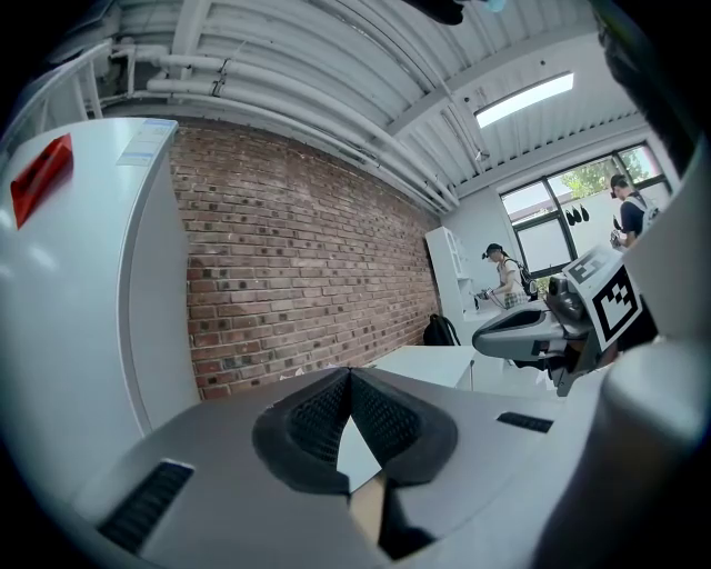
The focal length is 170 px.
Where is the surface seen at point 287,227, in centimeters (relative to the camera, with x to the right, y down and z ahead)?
(-38.0, -32.5, 93.8)

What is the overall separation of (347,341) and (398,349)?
1.769ft

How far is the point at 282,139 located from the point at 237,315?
1.33 metres

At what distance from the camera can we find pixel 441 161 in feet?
6.64

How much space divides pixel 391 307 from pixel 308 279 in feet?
2.50

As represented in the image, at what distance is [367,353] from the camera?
1.11m

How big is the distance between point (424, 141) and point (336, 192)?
5.013ft

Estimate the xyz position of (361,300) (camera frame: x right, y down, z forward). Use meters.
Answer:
(0.071, 0.132, 1.189)

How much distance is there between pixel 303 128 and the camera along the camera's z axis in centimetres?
98.6

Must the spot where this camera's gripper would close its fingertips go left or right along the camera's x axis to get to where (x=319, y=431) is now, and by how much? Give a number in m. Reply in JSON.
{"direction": "left", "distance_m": 0.025}

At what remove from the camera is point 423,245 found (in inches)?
83.24

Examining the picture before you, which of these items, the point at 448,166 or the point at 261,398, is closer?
the point at 261,398

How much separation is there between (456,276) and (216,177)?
2322 millimetres

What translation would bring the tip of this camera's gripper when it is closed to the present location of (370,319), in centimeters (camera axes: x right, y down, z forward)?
(12.9, 21.9, 109.2)

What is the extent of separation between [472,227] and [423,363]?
2830mm

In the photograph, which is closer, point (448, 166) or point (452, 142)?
point (452, 142)

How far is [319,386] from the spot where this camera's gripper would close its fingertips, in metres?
0.04

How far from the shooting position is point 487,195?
7.684 ft

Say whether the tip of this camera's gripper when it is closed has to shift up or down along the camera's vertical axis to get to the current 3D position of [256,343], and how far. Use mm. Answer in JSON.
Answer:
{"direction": "down", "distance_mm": 239}

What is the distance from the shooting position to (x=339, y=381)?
0.09m

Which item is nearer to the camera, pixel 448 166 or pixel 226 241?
pixel 226 241

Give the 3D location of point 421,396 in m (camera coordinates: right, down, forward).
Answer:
(0.033, 0.053, 0.067)

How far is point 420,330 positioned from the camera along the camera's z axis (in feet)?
5.32

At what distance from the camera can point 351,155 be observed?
144.4 cm

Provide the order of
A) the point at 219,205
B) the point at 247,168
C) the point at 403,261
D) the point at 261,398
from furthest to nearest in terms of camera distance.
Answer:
the point at 403,261 → the point at 247,168 → the point at 219,205 → the point at 261,398

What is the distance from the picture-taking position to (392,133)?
136.8cm

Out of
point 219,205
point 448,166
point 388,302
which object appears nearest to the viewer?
point 219,205
